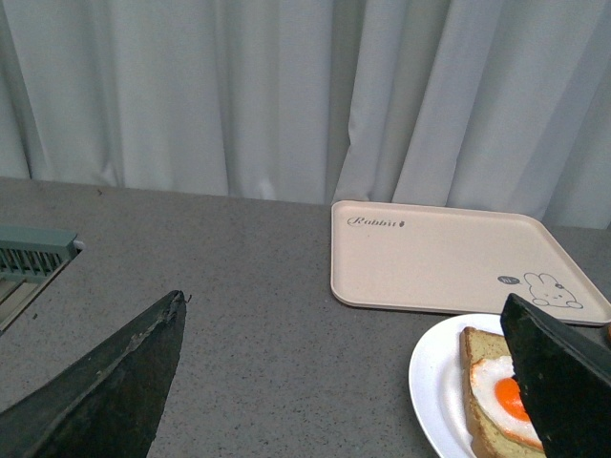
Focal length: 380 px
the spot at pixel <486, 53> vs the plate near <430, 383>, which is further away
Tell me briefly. The spot at pixel <486, 53> lies farther out.
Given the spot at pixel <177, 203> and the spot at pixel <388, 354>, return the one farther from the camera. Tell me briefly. The more distant is the spot at pixel <177, 203>.
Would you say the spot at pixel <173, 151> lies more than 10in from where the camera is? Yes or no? yes
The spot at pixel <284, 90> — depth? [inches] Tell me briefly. The camera is 23.4in from the spot at pixel <284, 90>.
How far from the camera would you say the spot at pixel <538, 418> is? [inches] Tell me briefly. Depth: 3.3in.
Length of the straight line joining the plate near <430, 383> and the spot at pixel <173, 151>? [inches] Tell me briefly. My estimate is 21.7in.
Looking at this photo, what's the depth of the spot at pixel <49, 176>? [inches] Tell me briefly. Approximately 28.6in.
